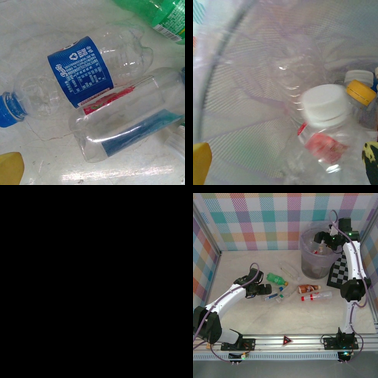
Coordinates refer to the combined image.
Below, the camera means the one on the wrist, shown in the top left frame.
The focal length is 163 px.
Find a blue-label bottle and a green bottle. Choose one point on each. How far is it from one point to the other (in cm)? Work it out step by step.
Blue-label bottle: pixel (79, 72), depth ≈ 13.2 cm
Green bottle: pixel (180, 16), depth ≈ 15.2 cm
Offset in the image plane ≈ 10.8 cm
Depth offset = 15.2 - 13.2 = 2.0 cm
Total distance = sqrt(offset in the image plane^2 + depth offset^2) = sqrt(10.8^2 + 2.0^2) = 11.0 cm
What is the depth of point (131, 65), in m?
0.15
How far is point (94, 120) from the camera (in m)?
0.14
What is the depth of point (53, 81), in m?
0.13
